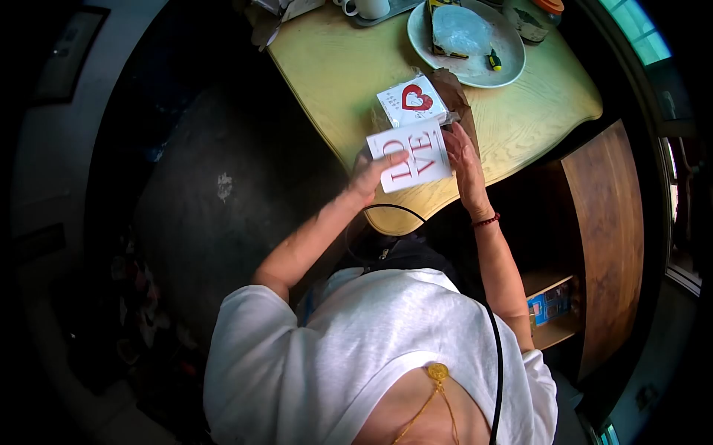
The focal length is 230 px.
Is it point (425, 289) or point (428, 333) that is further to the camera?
point (425, 289)

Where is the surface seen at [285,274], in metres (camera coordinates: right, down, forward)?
(-0.117, 0.087, 0.344)

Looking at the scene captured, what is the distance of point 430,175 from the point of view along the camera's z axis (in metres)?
0.34

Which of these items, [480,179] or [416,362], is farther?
[480,179]

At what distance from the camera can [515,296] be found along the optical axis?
29.5 cm

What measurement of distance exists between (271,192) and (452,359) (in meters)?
1.49

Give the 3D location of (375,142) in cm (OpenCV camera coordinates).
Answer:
(2.6, -11.8, 33.1)

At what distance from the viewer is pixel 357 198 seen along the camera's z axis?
349 mm

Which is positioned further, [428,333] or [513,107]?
[513,107]

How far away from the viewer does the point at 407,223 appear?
0.53 m

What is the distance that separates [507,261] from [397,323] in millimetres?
227

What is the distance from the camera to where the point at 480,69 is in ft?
1.36

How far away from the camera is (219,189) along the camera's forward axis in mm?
1566

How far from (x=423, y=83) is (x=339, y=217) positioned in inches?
12.54

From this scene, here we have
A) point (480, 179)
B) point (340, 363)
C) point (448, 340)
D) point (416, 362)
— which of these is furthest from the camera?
point (480, 179)

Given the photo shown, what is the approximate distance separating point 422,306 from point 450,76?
0.45 m

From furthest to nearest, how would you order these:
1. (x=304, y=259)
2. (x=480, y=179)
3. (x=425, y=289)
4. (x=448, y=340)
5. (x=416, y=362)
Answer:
(x=304, y=259) > (x=480, y=179) > (x=425, y=289) > (x=448, y=340) > (x=416, y=362)

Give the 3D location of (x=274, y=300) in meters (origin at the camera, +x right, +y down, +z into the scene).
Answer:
(-0.105, 0.100, 0.260)

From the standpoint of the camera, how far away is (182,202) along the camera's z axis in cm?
166.4

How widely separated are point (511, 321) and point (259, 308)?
35.8 cm

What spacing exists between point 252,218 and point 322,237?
1378mm

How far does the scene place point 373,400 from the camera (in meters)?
0.14

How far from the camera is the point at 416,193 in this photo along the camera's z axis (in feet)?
1.66
